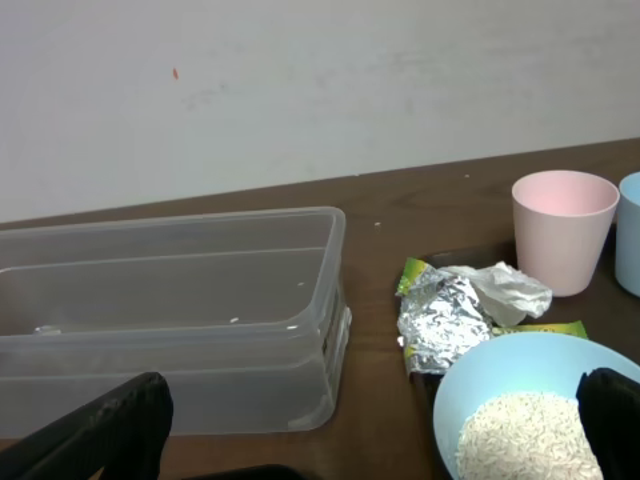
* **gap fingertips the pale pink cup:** 12.2 inches.
